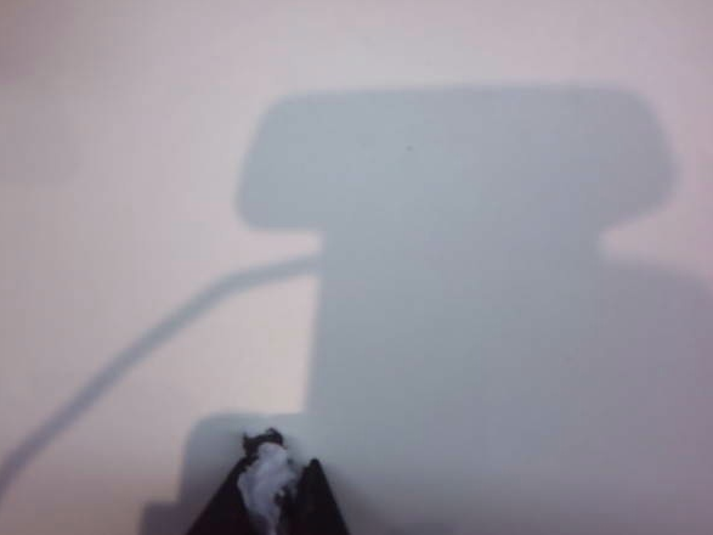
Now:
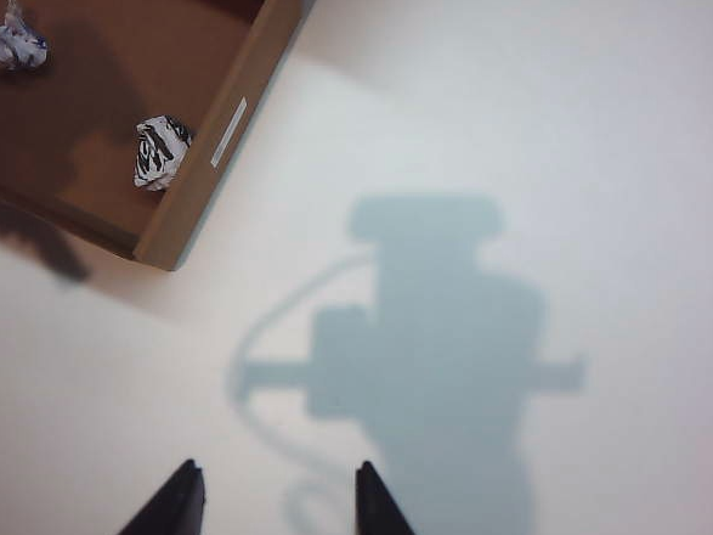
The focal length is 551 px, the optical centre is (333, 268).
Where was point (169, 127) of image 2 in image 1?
out of view
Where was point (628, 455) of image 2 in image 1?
out of view
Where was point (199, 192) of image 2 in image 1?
out of view
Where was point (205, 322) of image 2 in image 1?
out of view
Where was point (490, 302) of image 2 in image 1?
out of view
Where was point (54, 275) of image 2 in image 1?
out of view
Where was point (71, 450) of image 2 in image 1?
out of view
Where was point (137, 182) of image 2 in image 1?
out of view
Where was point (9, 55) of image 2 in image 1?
out of view
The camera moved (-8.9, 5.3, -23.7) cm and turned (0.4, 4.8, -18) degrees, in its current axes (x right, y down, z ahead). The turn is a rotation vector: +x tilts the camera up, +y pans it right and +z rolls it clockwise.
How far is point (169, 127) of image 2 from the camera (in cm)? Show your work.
Match in image 1: out of view, so can't triangulate
Depth ≈ 32.4 cm
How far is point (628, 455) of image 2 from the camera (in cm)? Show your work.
Match in image 1: out of view, so can't triangulate
Depth ≈ 33.2 cm
